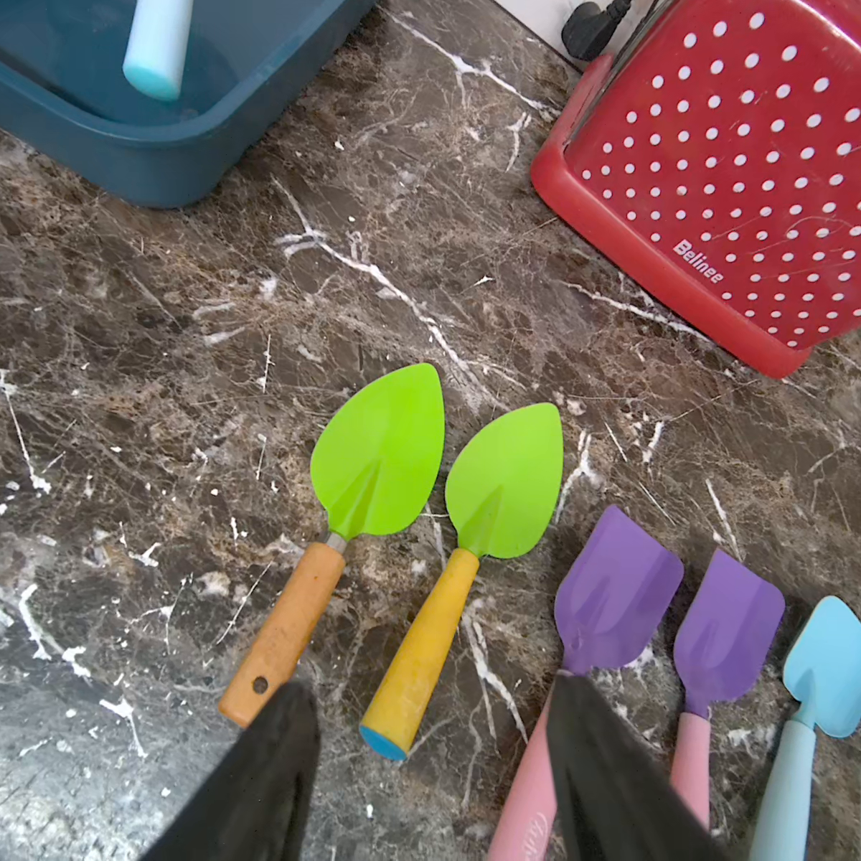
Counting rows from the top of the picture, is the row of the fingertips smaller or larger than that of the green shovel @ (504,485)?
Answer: The row number is larger for the fingertips.
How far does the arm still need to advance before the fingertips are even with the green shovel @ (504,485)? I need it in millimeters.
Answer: 201 mm or so.
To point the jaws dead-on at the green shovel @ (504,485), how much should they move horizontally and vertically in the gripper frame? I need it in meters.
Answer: The gripper should go 0.043 m right and 0.082 m down.
